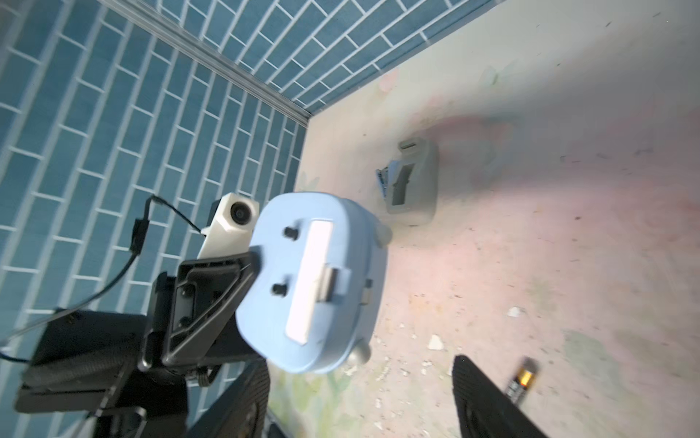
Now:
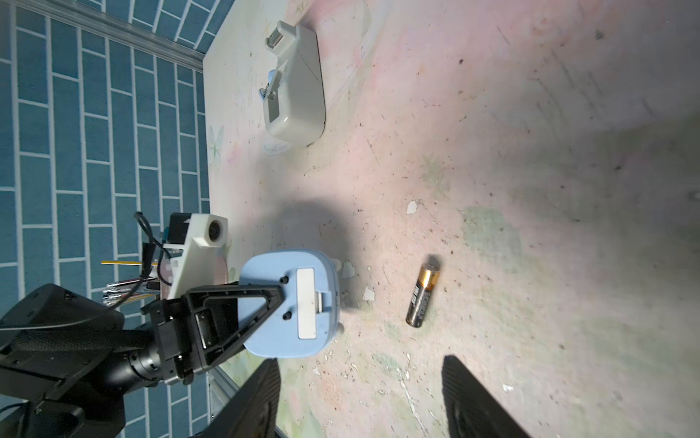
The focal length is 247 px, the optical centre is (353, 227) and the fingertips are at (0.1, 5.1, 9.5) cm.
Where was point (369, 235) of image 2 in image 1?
[464, 320]
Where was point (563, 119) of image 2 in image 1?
[670, 294]
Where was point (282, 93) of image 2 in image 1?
[410, 187]
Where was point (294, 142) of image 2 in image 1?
[399, 219]
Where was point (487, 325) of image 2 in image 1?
[581, 435]
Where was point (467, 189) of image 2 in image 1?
[573, 316]
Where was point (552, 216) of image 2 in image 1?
[653, 364]
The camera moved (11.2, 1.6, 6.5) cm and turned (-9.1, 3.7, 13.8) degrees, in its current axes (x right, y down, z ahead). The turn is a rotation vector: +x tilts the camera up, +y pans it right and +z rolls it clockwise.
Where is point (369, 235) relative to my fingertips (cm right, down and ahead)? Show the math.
Match in image 1: (464, 320)
Lens distortion: small
Without the rotation = (464, 320) rotated by (9.1, -3.7, -13.8) degrees = (455, 251)
Shift in x = 455 - 369 = 86 px
Pixels from centre = 455 - 353 = 102 px
Depth = (focal length * move right - pixels from centre * move ahead) / shift = (247 * 11.2 - 102 * 6.5) / 86 = (2766.4 - 663) / 86 = 2103.4 / 86 = 24.5 cm
Right of the camera = (x - centre x) * depth / focal length = (369 - 353) * 24.5 / 247 = 1.6 cm
Down from the camera = (y - centre y) * depth / focal length = (235 - 227) * 24.5 / 247 = 0.8 cm
Offset = (right, down, depth) - fingertips = (1.6, 0.8, 24.5) - (0.1, 5.1, 9.5) = (1.5, -4.3, 15.0) cm
Between the fingers? no
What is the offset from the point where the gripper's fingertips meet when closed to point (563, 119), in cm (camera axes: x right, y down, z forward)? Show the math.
Match in image 1: (670, 294)
Lens distortion: small
Without the rotation = (670, 294) rotated by (9.1, -3.7, -13.8) degrees = (631, 182)
Shift in x = 631 - 563 = 68 px
Pixels from centre = 631 - 353 = 278 px
Depth = (focal length * move right - pixels from centre * move ahead) / shift = (247 * 11.2 - 278 * 6.5) / 68 = (2766.4 - 1807) / 68 = 959.4 / 68 = 14.1 cm
Right of the camera ~ 12.1 cm
Down from the camera ~ -5.8 cm
Offset = (right, down, depth) - fingertips = (12.1, -5.8, 14.1) - (0.1, 5.1, 9.5) = (12.0, -10.9, 4.6) cm
Between the fingers? no
